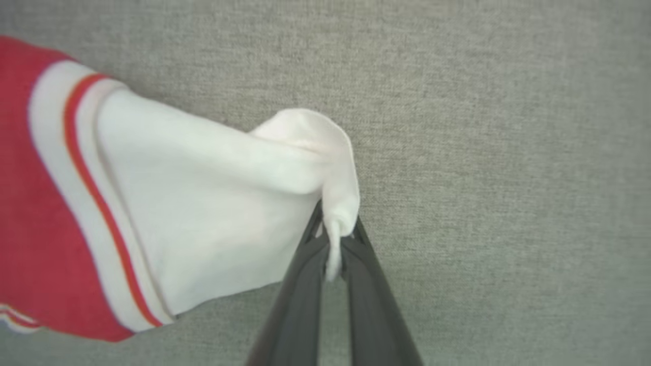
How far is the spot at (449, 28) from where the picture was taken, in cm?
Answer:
9.8
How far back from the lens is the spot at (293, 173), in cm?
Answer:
9.3
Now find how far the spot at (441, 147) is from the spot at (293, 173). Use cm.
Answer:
6.2
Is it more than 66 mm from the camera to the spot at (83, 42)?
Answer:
Yes.
